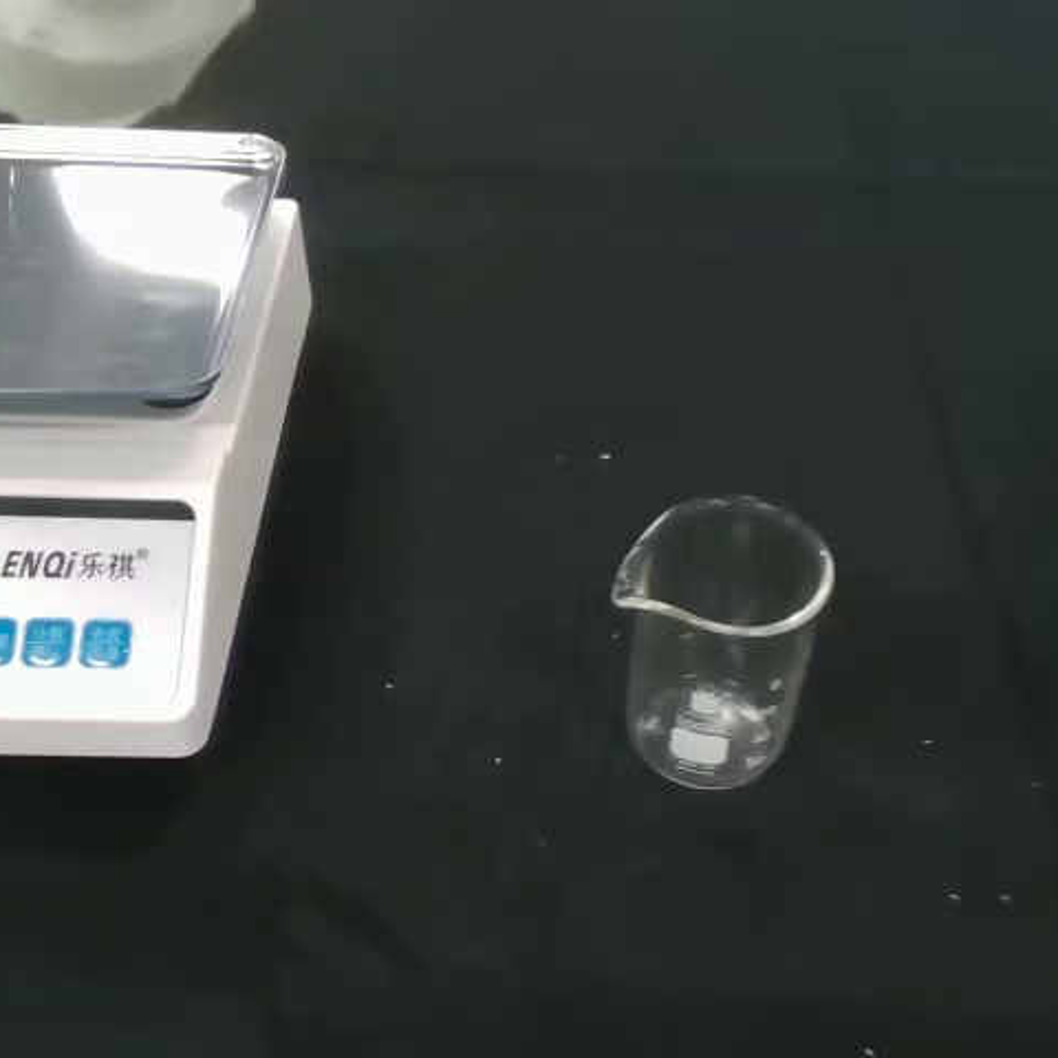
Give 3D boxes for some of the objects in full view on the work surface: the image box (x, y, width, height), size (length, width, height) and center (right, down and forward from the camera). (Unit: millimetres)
- clear glass beaker: [613, 496, 222, 293]; [54, 51, 76]; [54, 35, 392] mm

